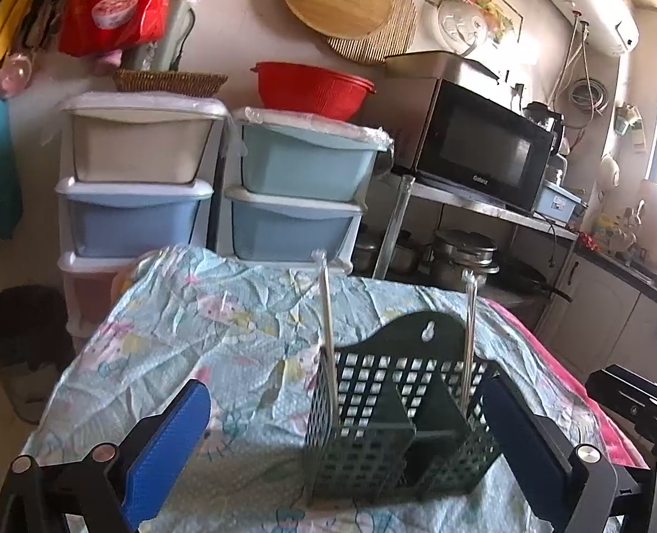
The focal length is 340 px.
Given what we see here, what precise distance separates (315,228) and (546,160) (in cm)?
68.5

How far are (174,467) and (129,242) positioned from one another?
0.649 metres

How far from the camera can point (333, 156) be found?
0.683m

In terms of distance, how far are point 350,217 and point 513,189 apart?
471mm

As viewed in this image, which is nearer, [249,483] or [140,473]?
[140,473]

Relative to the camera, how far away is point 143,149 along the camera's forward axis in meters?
0.545

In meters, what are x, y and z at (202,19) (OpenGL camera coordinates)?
(-0.354, 0.695, -0.702)

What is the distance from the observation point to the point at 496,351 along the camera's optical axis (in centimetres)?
53.1

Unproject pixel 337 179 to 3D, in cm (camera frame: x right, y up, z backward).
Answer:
(1.9, 19.1, -72.4)

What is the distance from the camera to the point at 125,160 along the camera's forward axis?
0.541m

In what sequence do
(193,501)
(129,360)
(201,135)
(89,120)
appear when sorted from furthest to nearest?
(201,135) → (89,120) → (129,360) → (193,501)

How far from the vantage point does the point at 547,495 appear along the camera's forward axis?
0.057 meters

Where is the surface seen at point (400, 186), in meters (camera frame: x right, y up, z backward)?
(0.166, 0.190, -0.764)

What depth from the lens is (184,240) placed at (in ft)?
2.246

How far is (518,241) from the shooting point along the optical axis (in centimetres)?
161.6

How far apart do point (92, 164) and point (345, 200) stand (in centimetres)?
56.2

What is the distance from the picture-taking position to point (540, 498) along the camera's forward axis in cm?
5.9

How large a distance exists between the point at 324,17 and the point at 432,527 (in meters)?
1.121

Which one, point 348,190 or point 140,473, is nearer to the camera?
point 140,473

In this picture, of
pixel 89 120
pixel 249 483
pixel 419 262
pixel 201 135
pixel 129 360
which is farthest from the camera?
pixel 419 262

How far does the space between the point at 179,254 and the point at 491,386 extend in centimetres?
56.7

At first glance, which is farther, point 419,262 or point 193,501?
point 419,262

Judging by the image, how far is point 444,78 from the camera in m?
0.738
